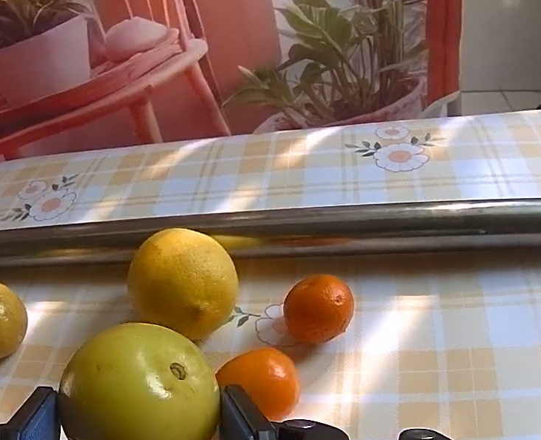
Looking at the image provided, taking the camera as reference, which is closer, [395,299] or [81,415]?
[81,415]

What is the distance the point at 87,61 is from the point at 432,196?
478mm

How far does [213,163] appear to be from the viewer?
16.68 inches

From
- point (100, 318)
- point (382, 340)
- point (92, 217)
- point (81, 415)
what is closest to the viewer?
point (81, 415)

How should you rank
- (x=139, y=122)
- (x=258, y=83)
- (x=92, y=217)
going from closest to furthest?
(x=92, y=217) → (x=139, y=122) → (x=258, y=83)

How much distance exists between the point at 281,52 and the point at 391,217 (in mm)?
559

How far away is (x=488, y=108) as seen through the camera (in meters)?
1.313

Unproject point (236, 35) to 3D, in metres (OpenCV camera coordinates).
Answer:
(-0.040, -0.258, 0.752)

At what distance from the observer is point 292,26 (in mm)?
783

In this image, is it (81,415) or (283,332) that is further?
(283,332)

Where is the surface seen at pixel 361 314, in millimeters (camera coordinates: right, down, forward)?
(49, 48, 285)

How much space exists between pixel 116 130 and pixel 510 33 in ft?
3.436

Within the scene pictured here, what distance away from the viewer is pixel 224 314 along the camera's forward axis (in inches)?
10.76

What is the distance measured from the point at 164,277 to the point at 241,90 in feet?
1.907

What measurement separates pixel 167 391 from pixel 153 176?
0.319m

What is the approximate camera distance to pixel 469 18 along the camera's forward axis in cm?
124.1

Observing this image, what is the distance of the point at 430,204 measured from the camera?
0.299 m

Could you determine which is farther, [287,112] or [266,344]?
[287,112]

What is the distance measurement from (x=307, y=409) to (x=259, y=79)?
0.634 m

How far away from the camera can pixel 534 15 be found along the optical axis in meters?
1.214

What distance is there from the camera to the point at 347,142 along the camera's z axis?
0.419 m

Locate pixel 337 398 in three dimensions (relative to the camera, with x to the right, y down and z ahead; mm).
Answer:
(34, 82, 250)

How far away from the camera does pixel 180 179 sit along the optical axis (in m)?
0.413
